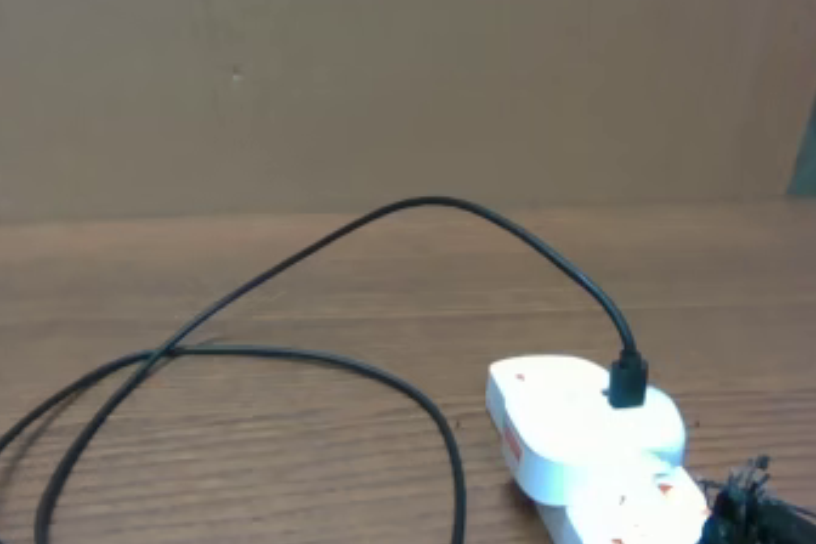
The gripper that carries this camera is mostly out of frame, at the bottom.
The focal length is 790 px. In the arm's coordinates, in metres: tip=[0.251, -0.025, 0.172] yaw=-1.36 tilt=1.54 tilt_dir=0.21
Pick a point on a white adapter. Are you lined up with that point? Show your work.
White adapter: pixel (591, 452)
Going straight down, the gripper lands: below the image
Error right in the image ≈ 0.105 m
Error up in the image ≈ 0.170 m
Image right, in the arm's axes = (cos(yaw), sin(yaw)) = (cos(-1.36), sin(-1.36)) = (0.209, -0.978)
Image up, in the arm's axes = (-sin(yaw), cos(yaw)) = (0.978, 0.209)
Move = error right * image right + error up * image up = 0.105 * (0.209, -0.978) + 0.170 * (0.978, 0.209) = (0.188, -0.067) m
Target = tip + move = (0.251, -0.025) + (0.188, -0.067) = (0.439, -0.092) m
Distance to move = sqrt(0.188^2 + (-0.067)^2) = 0.200 m
Lined up (within 0.02 m)? 0.200 >= 0.02, so no
